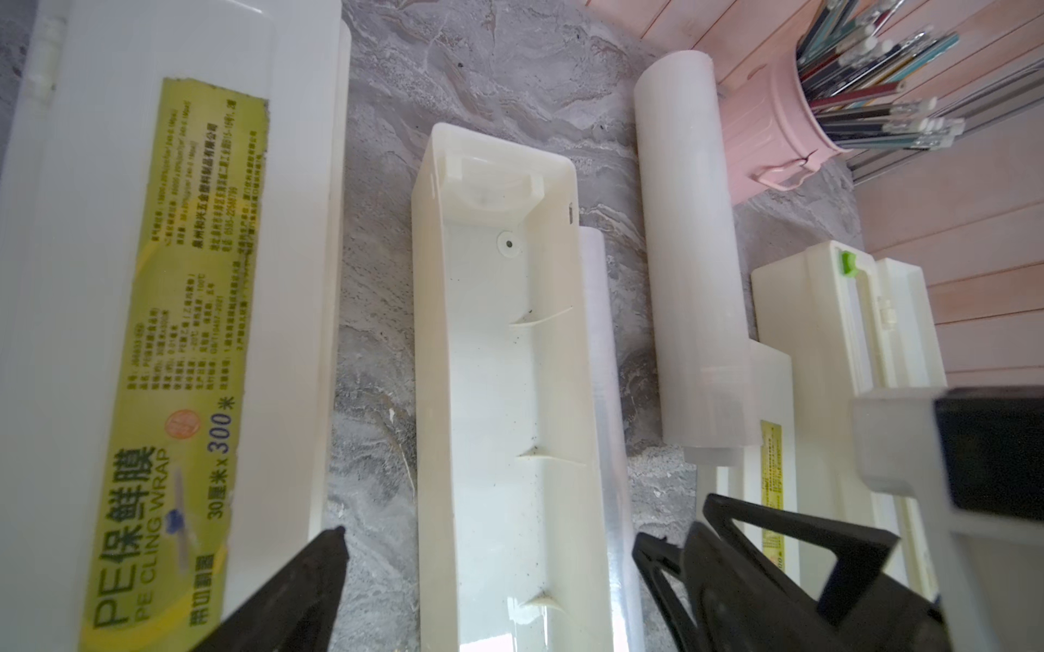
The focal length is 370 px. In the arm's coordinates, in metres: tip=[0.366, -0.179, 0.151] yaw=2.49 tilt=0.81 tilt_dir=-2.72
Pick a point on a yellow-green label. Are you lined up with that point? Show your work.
Yellow-green label: at (165, 514)
Where the gripper would land, going straight down: (408, 475)
Error right in the image ≈ -0.085 m
Error up in the image ≈ 0.006 m (as if seen from straight overhead; perspective puts the point's pixel below the landing spot)
Image right, in the arm's axes = (cos(yaw), sin(yaw)) = (cos(2.49), sin(2.49)) = (-0.795, 0.606)
Image up, in the arm's axes = (-sin(yaw), cos(yaw)) = (-0.606, -0.795)
Move = error right × image right + error up × image up = -0.085 × (-0.795, 0.606) + 0.006 × (-0.606, -0.795) = (0.064, -0.056) m
Goal = tip + move = (0.366, -0.179) + (0.064, -0.056) = (0.430, -0.235) m
Length of the move = √(0.064² + (-0.056)²) = 0.085 m
Lined up (within 0.02 m)? 0.085 ≥ 0.02, so no
